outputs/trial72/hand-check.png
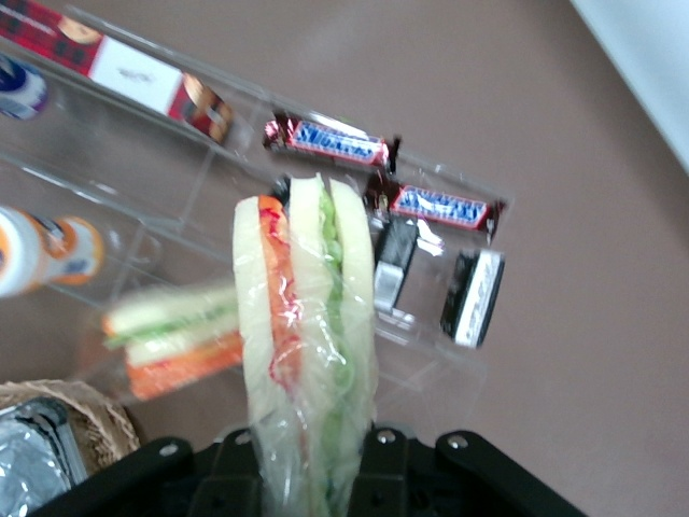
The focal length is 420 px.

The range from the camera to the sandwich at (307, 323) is 13 cm.
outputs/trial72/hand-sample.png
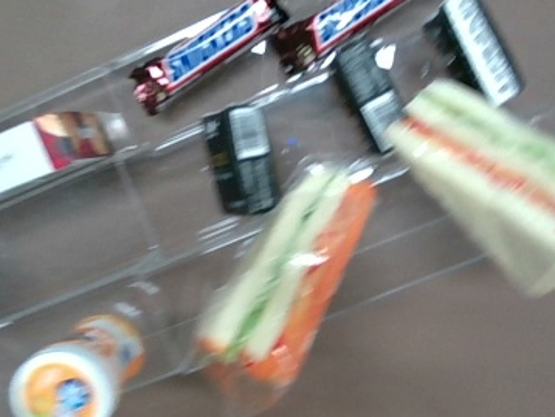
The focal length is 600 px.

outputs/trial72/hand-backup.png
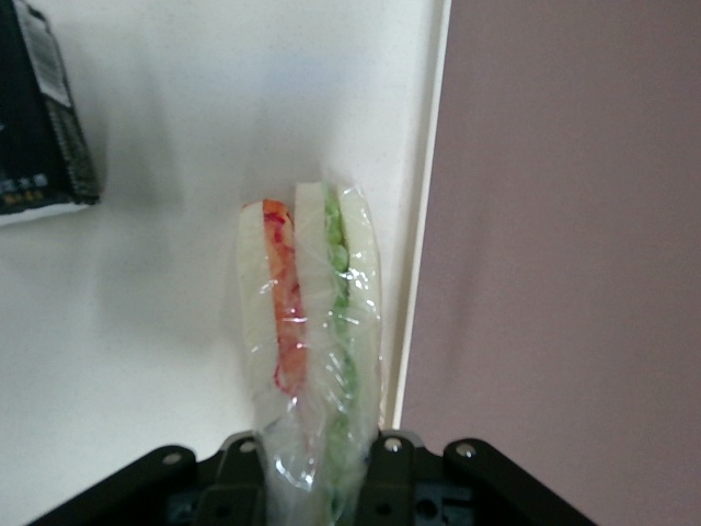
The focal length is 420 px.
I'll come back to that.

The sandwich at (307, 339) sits 13 cm from the camera.
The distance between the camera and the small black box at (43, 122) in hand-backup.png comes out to 14 cm.
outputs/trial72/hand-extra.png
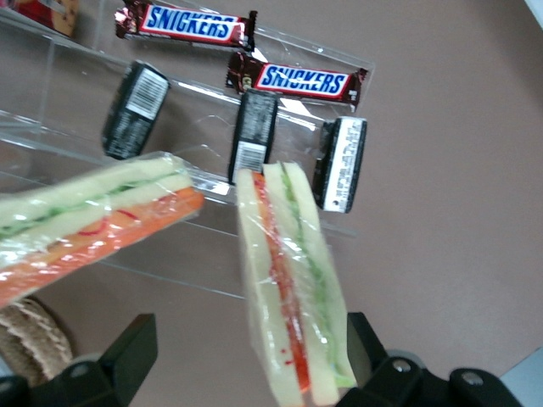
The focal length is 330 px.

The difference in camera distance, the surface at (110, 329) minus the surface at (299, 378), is 26 cm.
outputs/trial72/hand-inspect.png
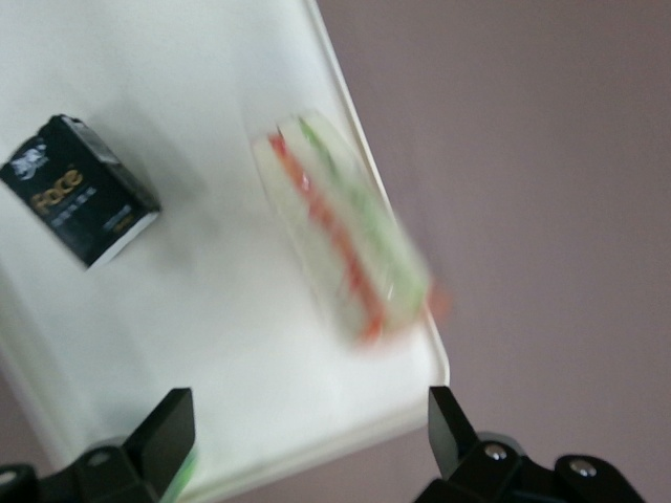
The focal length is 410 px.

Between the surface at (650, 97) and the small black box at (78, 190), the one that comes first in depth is the small black box at (78, 190).
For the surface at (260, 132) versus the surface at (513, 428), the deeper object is the surface at (513, 428).
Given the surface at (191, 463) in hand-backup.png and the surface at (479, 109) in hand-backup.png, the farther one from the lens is the surface at (479, 109) in hand-backup.png.
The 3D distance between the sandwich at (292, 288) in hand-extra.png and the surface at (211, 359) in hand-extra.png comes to 31 cm.
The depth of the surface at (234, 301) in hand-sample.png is 30 cm.
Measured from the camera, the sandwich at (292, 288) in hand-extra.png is 18 cm away.
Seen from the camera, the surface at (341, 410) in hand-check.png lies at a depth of 12 cm.
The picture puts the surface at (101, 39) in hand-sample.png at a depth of 54 cm.
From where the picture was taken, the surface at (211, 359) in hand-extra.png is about 44 cm away.
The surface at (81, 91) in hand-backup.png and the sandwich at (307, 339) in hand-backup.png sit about 14 cm from each other.
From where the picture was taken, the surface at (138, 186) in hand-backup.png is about 18 cm away.
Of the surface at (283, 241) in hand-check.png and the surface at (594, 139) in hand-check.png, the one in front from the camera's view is the surface at (283, 241) in hand-check.png.
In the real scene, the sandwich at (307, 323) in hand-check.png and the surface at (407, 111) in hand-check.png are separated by 39 cm, point to point.
